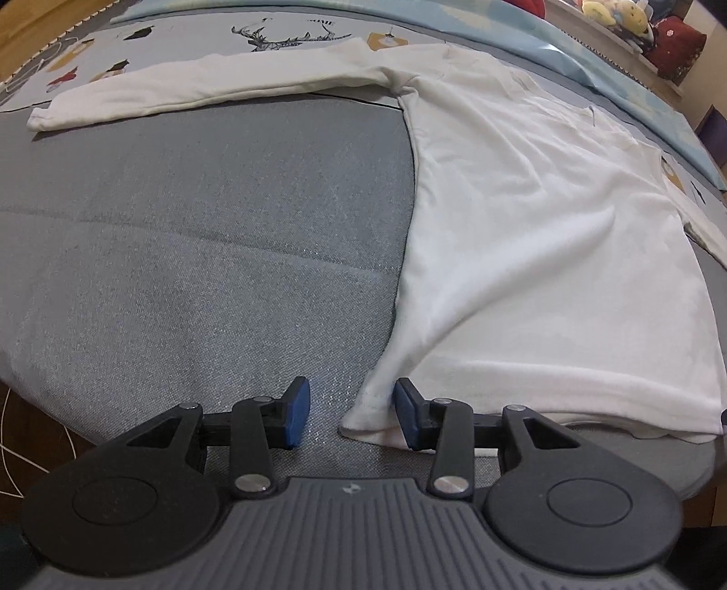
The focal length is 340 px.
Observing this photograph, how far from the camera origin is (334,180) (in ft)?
0.810

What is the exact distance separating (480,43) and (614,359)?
0.624 m

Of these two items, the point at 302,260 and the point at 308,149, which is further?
the point at 308,149

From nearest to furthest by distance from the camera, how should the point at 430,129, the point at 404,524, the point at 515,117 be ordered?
1. the point at 404,524
2. the point at 430,129
3. the point at 515,117

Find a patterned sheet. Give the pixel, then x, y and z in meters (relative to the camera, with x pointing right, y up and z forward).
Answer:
[272, 31], at (-0.124, 0.405, 0.376)

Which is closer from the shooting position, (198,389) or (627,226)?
(198,389)

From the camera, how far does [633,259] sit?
0.264 metres

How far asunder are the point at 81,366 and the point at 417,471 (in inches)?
8.17

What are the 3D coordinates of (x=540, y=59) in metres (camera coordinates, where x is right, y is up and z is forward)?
(0.387, 0.512, 0.495)

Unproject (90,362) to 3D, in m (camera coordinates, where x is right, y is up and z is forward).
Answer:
(-0.161, -0.036, 0.157)

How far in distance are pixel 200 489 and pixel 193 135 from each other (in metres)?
0.293

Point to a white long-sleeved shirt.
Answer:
(523, 226)

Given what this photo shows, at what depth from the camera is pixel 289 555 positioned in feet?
0.139

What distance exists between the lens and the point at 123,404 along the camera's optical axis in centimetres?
15.2

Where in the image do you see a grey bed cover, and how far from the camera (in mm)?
(205, 226), 212 mm

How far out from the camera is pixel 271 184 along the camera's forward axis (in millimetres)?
237

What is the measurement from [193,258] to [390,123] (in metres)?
0.218

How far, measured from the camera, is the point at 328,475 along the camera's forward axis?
0.158 meters

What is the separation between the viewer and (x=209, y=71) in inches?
11.98

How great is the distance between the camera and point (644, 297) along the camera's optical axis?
0.244 meters
